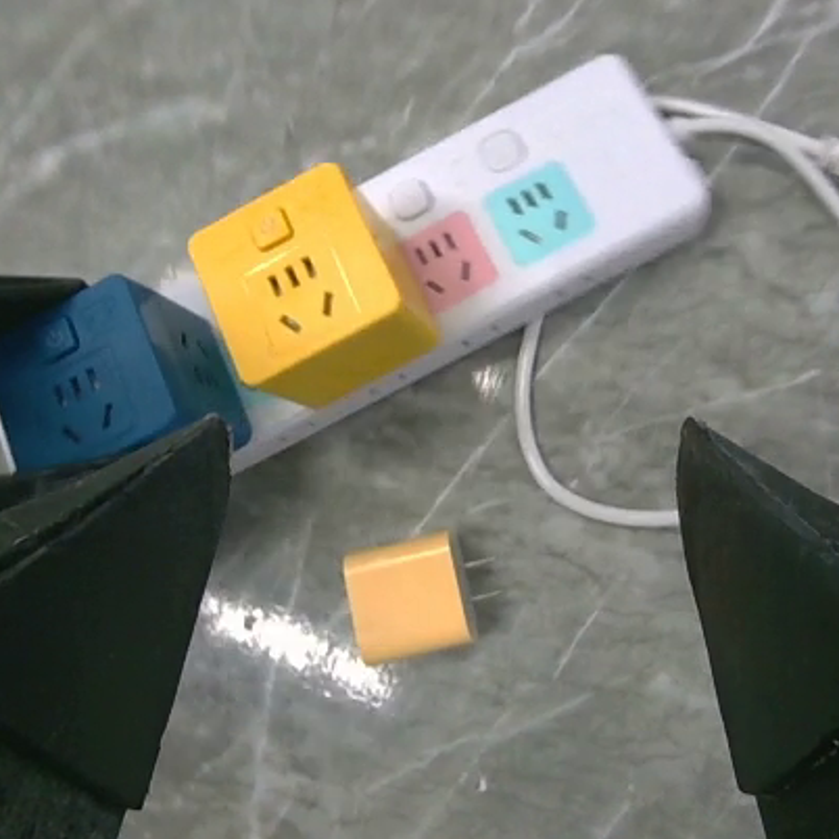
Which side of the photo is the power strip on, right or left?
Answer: right
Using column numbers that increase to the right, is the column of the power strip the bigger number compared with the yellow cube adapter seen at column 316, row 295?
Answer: yes
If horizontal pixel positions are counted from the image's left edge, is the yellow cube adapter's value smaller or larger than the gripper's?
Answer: smaller
